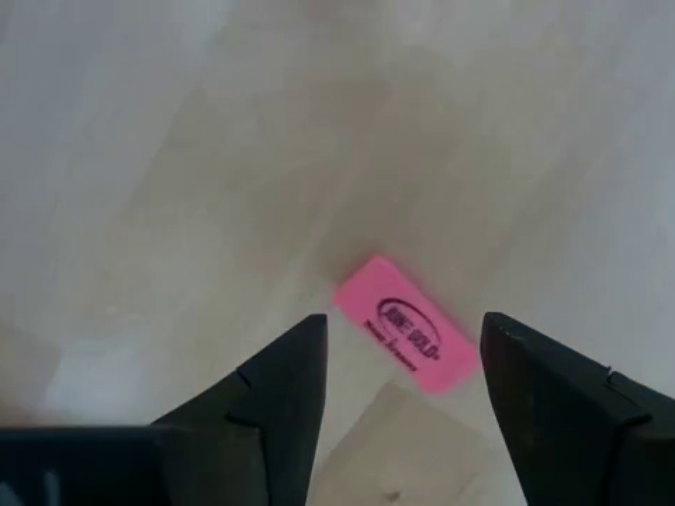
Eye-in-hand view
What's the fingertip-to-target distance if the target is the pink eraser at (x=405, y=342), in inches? 1.0 in.
